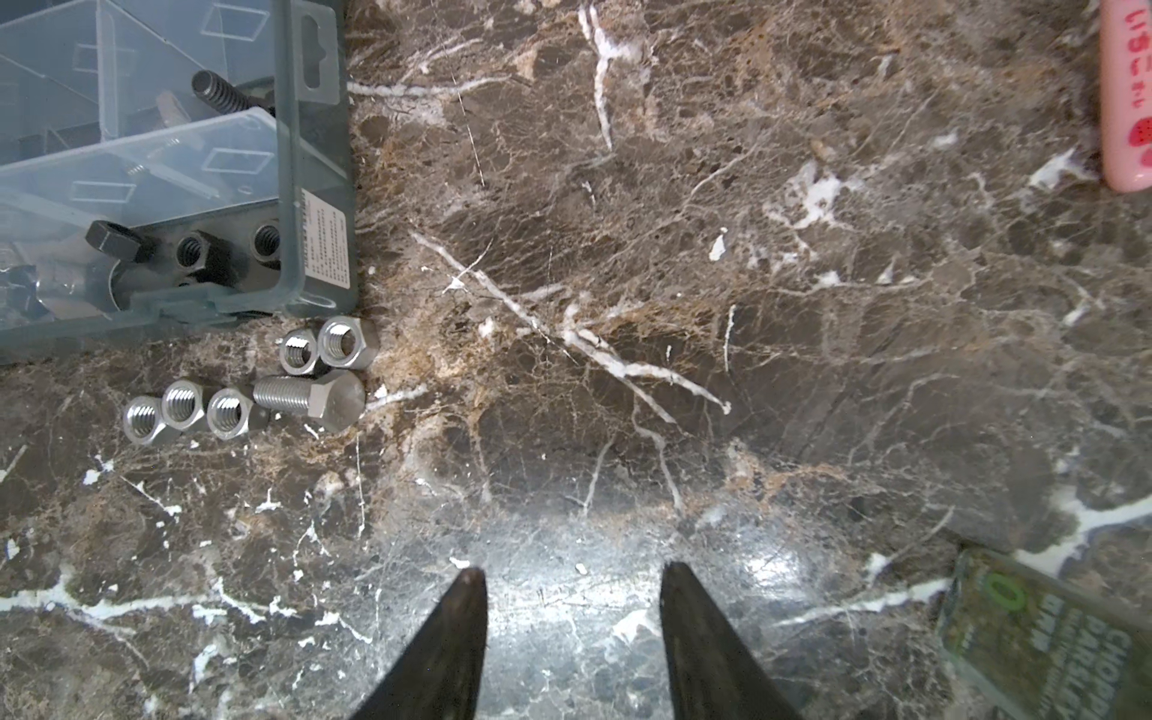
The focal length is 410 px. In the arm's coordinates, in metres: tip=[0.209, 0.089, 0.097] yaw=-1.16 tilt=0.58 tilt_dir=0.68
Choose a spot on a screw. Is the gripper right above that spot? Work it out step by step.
Screw: pixel (330, 398)
Where the gripper would land: (607, 494)
Gap right in the picture: about -0.120 m
Gap up in the picture: about 0.042 m
Picture right, in the arm's axes = (cos(yaw), sin(yaw)) = (cos(-1.16), sin(-1.16)) = (0.399, -0.917)
Picture up, in the arm's axes = (-sin(yaw), cos(yaw)) = (0.917, 0.399)
Move = gap right * picture right + gap up * picture up = -0.120 * (0.399, -0.917) + 0.042 * (0.917, 0.399) = (-0.009, 0.127) m
New position = tip + move = (0.209, 0.089) + (-0.009, 0.127) = (0.200, 0.216) m
Distance to move = sqrt((-0.009)^2 + 0.127^2) = 0.127 m
Lined up (within 0.02 m)? 0.127 >= 0.02, so no
